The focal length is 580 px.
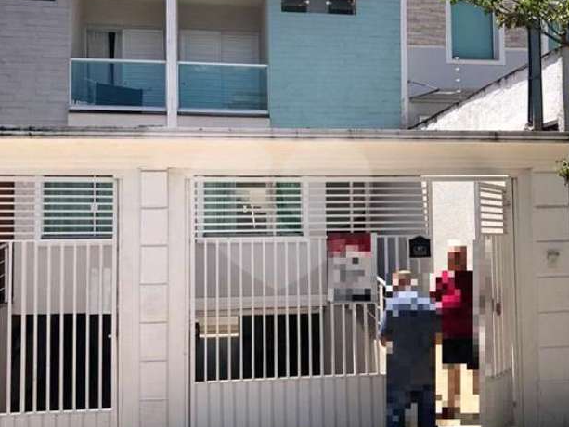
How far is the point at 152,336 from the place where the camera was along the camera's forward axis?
5171 mm

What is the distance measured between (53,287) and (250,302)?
1.87 meters

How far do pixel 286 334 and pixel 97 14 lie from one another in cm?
988

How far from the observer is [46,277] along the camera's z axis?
17.0 feet

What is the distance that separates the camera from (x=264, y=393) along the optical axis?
17.7ft

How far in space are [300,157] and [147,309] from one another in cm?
196

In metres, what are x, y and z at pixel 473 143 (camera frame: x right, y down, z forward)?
(1.73, -0.64, 5.29)

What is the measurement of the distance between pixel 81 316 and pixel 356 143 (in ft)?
9.94

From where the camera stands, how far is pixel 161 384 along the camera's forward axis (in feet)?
16.9

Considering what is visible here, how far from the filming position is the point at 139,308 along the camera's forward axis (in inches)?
204

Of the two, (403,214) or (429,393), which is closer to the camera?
(429,393)

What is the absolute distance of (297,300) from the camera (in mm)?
5474

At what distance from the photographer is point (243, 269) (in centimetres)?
555

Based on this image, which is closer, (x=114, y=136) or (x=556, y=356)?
(x=114, y=136)

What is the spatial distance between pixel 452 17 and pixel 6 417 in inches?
442

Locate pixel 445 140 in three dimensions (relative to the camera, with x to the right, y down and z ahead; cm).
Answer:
(144, -65, 519)

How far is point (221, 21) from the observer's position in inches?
509

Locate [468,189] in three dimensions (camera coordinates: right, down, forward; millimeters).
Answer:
(2585, -333, 8167)

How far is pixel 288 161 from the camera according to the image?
5.39 meters

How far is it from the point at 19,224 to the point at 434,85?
9413mm

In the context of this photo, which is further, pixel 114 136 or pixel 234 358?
pixel 234 358
